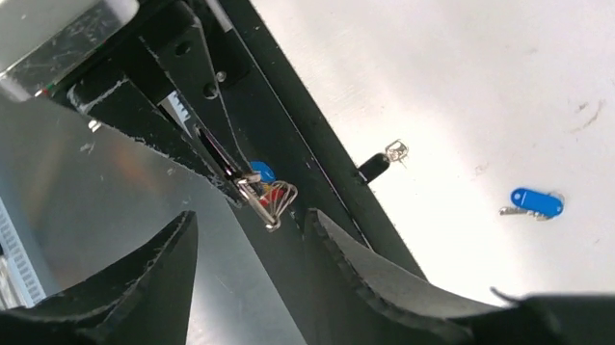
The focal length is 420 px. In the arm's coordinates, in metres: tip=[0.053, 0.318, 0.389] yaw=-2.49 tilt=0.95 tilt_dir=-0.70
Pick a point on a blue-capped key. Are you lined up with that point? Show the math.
Blue-capped key: pixel (540, 202)
Where the gripper would land if lowered vertically: (345, 191)
Offset right in the image ≈ 0.206 m
Offset up in the image ≈ -0.012 m
Image right, in the arm's axes = (cos(yaw), sin(yaw)) = (cos(-2.49), sin(-2.49)) = (-0.795, -0.606)
Image up, in the arm's axes = (-sin(yaw), cos(yaw)) = (0.606, -0.795)
Move = offset right × image right + offset up × image up = 0.206 × (-0.795, -0.606) + (-0.012) × (0.606, -0.795) = (-0.171, -0.115) m
Target = tip + move = (0.053, 0.318) + (-0.171, -0.115) = (-0.118, 0.203) m
Length of the move = √((-0.171)² + (-0.115)²) = 0.206 m
Lined up (within 0.02 m)? 0.206 ≥ 0.02, so no
